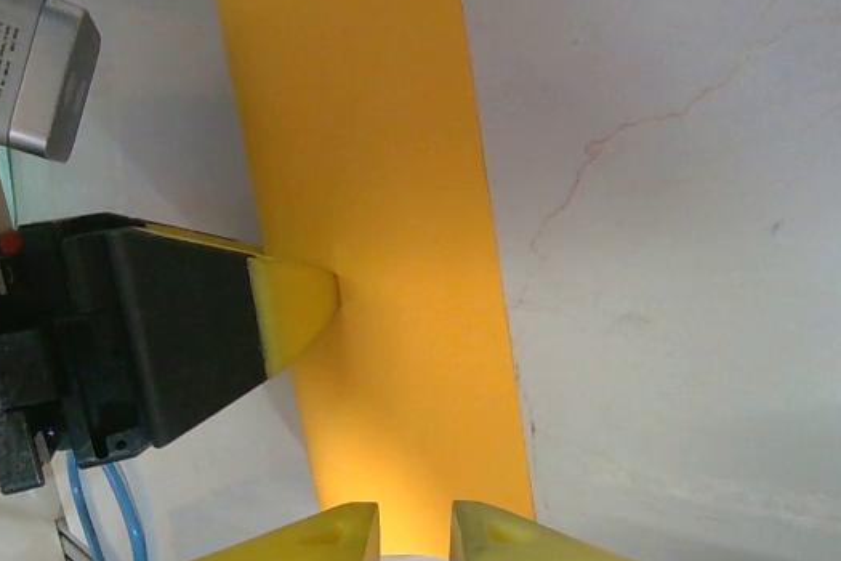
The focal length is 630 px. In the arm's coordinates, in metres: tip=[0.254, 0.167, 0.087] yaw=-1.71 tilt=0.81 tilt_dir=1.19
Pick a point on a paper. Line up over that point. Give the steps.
Paper: at (343, 36)
Where the gripper would land: (653, 387)
Error right in the image: about -0.109 m
Error up in the image: about 0.084 m
Image right, in the arm's axes = (cos(yaw), sin(yaw)) = (cos(-1.71), sin(-1.71)) = (-0.139, -0.990)
Image up, in the arm's axes = (-sin(yaw), cos(yaw)) = (0.990, -0.139)
Move = error right * image right + error up * image up = -0.109 * (-0.139, -0.990) + 0.084 * (0.990, -0.139) = (0.098, 0.096) m
Goal = tip + move = (0.254, 0.167) + (0.098, 0.096) = (0.352, 0.263) m
Distance to move = sqrt(0.098^2 + 0.096^2) = 0.137 m
Already lined up (within 0.02 m)? 0.137 >= 0.02, so no
